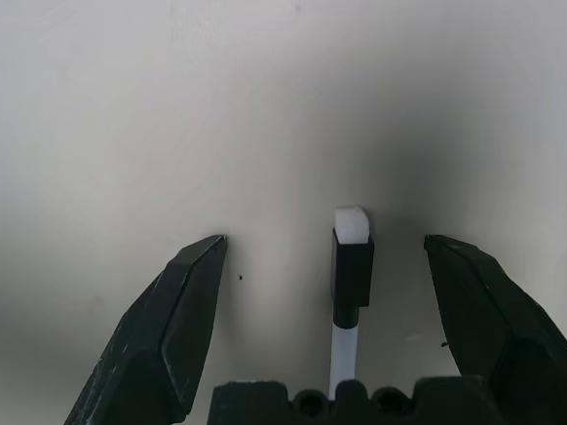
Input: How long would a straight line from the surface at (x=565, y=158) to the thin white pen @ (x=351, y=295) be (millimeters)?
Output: 77 millimeters
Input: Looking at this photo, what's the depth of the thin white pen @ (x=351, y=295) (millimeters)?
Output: 122 millimeters
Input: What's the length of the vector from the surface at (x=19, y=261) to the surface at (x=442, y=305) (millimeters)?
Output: 134 millimeters
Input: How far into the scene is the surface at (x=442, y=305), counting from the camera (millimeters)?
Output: 111 millimeters
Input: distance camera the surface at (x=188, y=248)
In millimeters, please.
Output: 110 millimeters
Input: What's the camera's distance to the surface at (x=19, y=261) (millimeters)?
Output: 127 millimeters
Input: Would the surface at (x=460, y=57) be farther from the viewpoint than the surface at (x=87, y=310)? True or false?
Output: false
